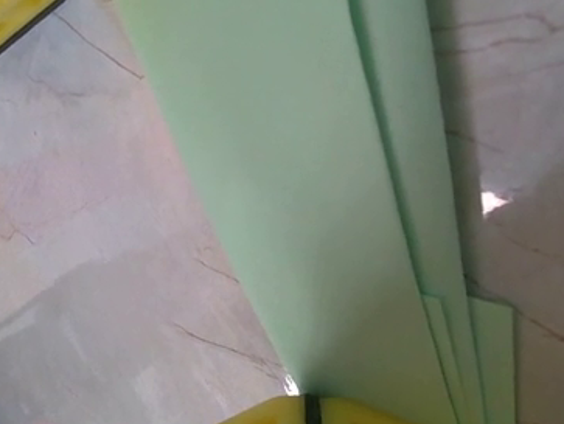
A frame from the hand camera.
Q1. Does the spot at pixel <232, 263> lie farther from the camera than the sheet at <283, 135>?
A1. yes

